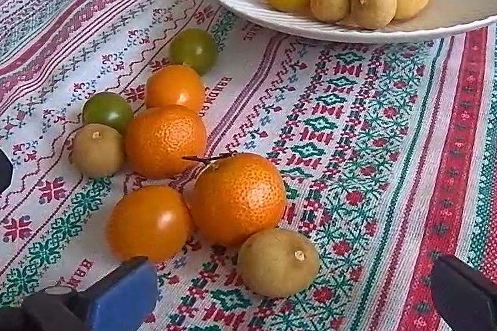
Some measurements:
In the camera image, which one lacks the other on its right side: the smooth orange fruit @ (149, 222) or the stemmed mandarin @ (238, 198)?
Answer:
the stemmed mandarin
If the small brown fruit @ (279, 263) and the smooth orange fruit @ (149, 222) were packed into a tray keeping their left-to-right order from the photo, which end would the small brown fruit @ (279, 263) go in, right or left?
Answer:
right
